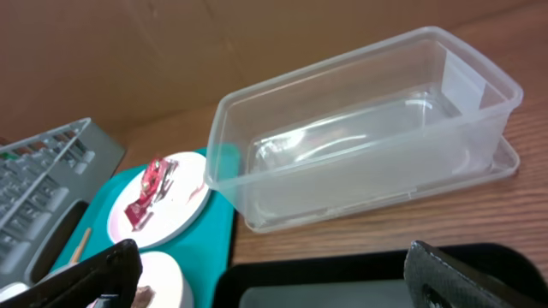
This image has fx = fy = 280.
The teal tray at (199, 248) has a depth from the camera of 37.0 centimetres.
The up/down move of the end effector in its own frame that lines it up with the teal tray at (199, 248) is 19.9 centimetres down.
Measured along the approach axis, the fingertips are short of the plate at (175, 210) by 28.4 centimetres.
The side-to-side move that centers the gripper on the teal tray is 9.8 centimetres to the left.
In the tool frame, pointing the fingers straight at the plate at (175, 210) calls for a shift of 15.1 centimetres to the left and 19.0 centimetres down.
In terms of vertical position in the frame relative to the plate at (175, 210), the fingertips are further down.
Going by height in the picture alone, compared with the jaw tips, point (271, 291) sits lower.
